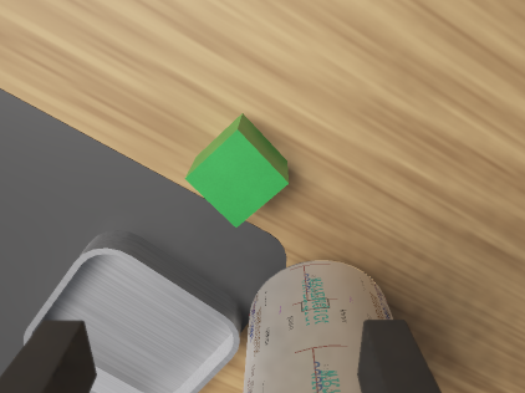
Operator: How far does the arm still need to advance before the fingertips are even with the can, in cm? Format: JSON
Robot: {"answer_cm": 4.5}
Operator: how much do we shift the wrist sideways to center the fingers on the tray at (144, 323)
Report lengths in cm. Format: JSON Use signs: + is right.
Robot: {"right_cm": -5.7}
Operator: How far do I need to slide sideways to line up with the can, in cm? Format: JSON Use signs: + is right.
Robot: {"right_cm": 2.5}
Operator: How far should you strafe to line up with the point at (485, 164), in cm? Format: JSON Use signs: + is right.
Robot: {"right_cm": 11.1}
